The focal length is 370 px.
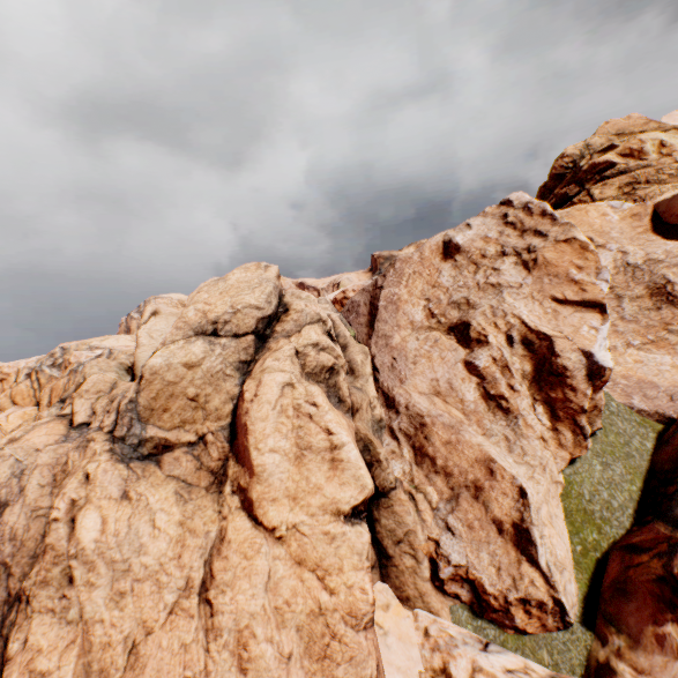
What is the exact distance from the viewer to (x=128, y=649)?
5180mm

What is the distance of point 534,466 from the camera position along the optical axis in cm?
671

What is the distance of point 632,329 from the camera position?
8818 millimetres

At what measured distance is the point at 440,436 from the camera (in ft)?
24.1

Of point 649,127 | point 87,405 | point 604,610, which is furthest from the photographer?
point 649,127

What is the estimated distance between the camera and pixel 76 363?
53586 mm

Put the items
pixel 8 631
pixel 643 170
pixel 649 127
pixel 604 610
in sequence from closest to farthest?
pixel 604 610 → pixel 8 631 → pixel 643 170 → pixel 649 127

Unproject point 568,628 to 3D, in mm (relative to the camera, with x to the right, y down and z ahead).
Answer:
(3384, 4280, 5452)

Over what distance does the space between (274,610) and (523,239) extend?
875cm

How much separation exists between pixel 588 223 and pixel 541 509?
8.58m

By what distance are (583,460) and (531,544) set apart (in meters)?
2.23

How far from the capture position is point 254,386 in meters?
6.75

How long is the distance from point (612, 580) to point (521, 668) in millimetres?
1828

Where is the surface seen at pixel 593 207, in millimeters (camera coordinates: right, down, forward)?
(7542, -3901, 11109)

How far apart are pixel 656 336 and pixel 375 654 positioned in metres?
8.82

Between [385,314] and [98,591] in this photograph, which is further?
[385,314]

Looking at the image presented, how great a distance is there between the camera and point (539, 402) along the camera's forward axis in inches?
282

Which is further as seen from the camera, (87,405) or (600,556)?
(87,405)

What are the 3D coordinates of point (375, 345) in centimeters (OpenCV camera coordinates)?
(90, 18, 908)

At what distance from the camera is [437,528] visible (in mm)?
6608

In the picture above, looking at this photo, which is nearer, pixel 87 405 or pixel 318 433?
pixel 318 433

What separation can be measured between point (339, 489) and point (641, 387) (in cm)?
687

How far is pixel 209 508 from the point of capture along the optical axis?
628 centimetres
